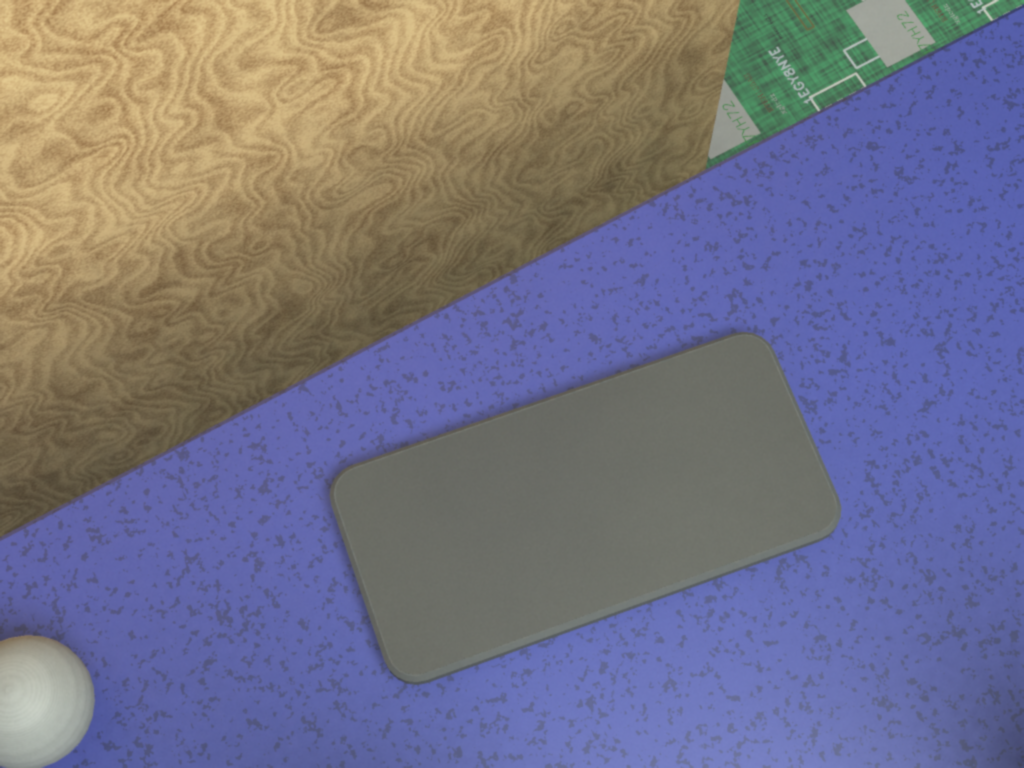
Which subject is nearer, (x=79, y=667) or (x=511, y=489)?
(x=79, y=667)

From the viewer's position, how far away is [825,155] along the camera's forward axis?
0.631m

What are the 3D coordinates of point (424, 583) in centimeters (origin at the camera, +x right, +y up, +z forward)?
(-2.7, -6.2, 57.2)

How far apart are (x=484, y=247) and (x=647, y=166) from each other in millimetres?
113

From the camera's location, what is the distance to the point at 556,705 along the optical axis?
0.567 meters

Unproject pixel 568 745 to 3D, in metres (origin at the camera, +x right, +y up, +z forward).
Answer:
(0.017, -0.111, 0.563)

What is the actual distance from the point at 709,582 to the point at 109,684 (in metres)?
0.191

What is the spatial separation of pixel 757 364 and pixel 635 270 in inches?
2.13

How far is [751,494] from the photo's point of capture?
1.908 ft

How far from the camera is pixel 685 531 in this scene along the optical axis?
1.895 feet

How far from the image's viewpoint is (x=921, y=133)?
63.4 centimetres

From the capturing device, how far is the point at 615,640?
1.884 feet

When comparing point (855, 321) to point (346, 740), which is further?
point (855, 321)

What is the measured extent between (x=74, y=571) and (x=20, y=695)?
0.201 feet

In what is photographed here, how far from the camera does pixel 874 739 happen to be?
0.563 metres

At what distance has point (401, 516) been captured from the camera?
0.580 metres

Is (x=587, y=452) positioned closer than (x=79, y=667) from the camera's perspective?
No
